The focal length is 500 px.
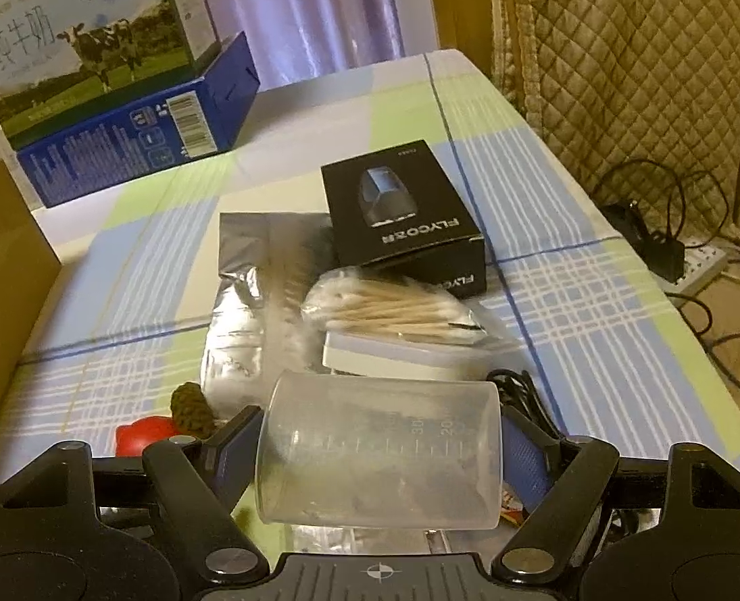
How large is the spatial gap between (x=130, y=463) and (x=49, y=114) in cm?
57.2

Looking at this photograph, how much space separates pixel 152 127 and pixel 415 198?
1.181ft

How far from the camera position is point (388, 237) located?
28.6 centimetres

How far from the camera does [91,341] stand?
34.8cm

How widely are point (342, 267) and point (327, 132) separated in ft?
0.94

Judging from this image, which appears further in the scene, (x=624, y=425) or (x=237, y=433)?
(x=624, y=425)

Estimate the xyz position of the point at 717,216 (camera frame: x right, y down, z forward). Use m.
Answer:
(0.591, -0.142, 0.707)

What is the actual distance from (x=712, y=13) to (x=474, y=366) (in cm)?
70.3

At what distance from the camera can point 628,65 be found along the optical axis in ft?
1.93

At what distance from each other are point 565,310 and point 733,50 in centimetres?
64.7

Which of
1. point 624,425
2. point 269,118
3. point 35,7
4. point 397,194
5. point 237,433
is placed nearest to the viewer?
point 237,433

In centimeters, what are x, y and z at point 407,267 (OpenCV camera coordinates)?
(2.0, -1.8, 27.7)

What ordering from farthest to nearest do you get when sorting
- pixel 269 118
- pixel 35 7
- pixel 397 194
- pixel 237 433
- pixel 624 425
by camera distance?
pixel 269 118, pixel 35 7, pixel 397 194, pixel 624 425, pixel 237 433

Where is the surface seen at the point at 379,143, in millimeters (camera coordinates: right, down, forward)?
(9, -151, 470)

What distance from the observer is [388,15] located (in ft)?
4.31

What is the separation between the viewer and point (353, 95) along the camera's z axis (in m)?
0.58

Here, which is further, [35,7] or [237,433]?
[35,7]

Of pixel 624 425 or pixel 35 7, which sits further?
pixel 35 7

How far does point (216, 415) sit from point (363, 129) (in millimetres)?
362

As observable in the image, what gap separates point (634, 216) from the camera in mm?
710

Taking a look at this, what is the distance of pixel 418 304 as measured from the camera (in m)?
0.24

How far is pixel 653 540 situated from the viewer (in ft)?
0.18

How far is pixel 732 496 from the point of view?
0.06m
